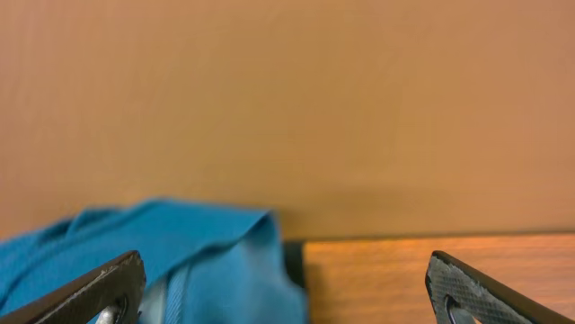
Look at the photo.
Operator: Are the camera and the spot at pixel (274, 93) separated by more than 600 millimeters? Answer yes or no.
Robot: No
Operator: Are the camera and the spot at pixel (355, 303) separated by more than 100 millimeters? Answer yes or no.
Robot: Yes
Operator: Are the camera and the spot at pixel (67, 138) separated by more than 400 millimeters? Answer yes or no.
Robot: No
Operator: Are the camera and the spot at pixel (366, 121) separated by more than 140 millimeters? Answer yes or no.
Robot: Yes
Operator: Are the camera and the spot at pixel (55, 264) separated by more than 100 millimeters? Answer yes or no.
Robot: Yes
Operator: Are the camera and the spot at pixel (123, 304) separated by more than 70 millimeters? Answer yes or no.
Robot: Yes
